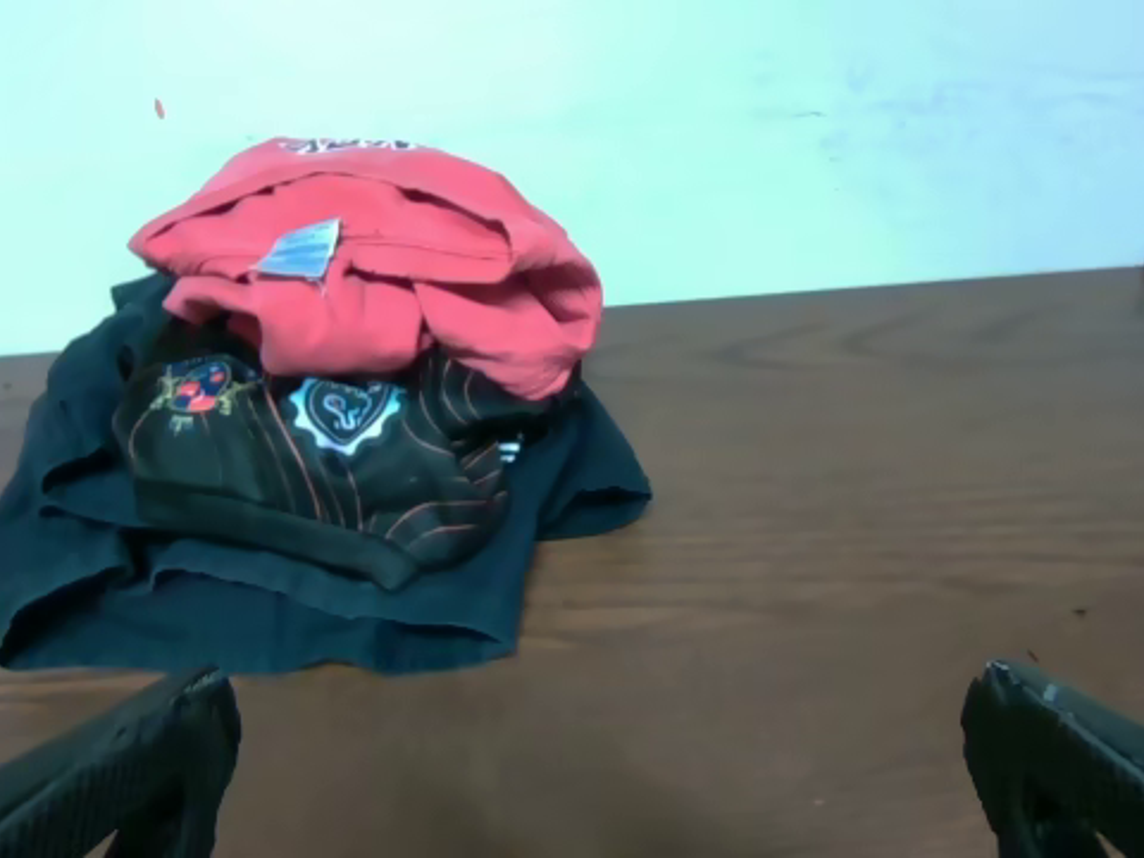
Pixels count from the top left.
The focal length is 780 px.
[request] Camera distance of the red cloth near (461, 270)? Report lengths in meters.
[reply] Close to 0.337 m.
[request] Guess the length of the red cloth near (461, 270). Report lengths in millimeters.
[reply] I'd say 232 mm.
